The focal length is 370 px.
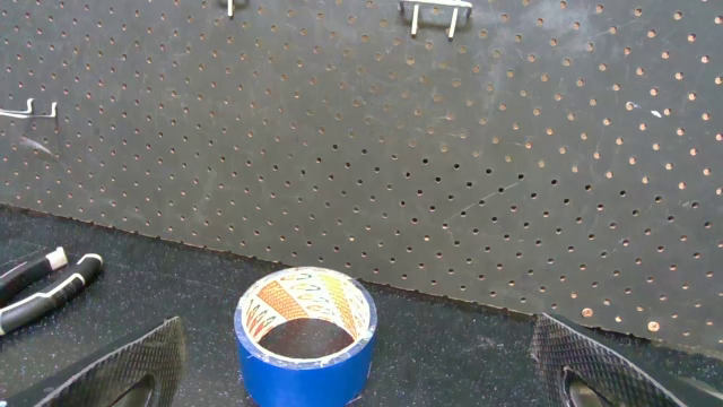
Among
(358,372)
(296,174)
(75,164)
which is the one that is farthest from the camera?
(75,164)

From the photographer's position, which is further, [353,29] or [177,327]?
[353,29]

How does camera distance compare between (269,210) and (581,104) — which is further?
(269,210)

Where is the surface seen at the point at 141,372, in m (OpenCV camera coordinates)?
(-0.046, 0.035, 0.077)

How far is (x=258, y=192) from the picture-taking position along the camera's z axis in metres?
0.342

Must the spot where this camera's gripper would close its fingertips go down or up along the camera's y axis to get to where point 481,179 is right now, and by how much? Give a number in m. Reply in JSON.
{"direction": "up", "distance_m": 0.054}

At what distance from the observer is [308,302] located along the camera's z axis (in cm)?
28.5

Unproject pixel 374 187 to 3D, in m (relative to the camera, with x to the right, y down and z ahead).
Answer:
(0.013, -0.017, 0.322)

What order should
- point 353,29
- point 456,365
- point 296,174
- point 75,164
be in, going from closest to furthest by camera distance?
1. point 456,365
2. point 353,29
3. point 296,174
4. point 75,164

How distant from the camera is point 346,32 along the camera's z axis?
0.983 ft

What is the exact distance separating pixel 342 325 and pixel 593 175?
22.9 cm

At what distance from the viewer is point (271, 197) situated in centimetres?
34.1

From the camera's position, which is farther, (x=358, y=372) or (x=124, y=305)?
(x=124, y=305)

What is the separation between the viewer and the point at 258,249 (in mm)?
354

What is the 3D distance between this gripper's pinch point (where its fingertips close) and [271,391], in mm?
152

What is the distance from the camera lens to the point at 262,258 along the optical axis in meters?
0.354

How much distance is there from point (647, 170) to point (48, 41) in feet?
1.752

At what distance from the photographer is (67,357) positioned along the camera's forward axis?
249 mm

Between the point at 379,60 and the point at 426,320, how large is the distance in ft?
0.716

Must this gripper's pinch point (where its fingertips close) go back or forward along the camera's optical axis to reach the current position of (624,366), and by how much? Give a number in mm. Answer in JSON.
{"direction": "back", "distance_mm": 28}

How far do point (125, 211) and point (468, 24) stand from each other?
0.363 m

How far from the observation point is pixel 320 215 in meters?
0.336

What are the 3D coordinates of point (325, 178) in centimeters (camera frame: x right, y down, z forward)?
(-2.9, -2.6, 32.8)

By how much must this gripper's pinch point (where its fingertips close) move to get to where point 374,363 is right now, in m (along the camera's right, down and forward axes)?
(0.011, 0.083, 0.169)

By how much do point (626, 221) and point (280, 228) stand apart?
0.956 feet

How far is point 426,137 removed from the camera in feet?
1.006
